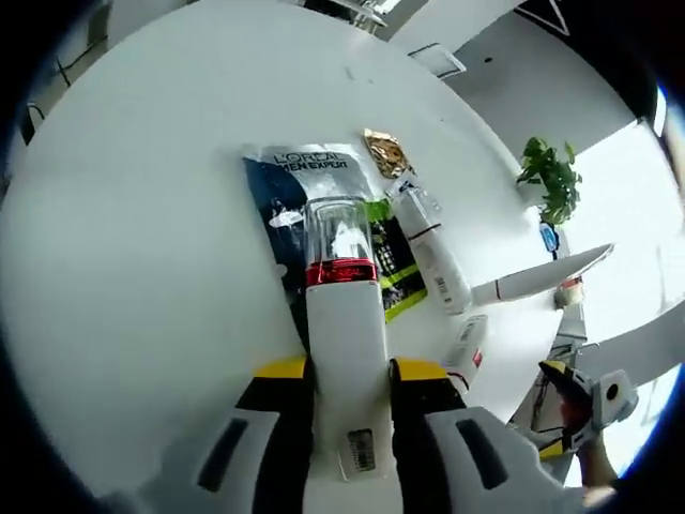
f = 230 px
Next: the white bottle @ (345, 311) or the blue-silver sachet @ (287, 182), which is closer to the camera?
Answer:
I'd say the white bottle.
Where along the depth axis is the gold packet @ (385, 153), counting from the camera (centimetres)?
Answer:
24.5 centimeters, roughly.
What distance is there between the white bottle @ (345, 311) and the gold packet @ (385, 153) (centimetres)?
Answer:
Somewhere around 20.6 centimeters.
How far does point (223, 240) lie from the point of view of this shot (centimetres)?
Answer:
I'd say 13.0 centimeters.
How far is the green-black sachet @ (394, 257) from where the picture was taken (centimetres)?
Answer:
19.4 centimeters, roughly.
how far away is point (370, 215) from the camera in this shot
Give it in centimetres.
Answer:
19.7 centimeters or so.
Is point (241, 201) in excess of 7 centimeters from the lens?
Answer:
yep
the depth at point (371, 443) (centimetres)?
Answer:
That's 8.7 centimeters.
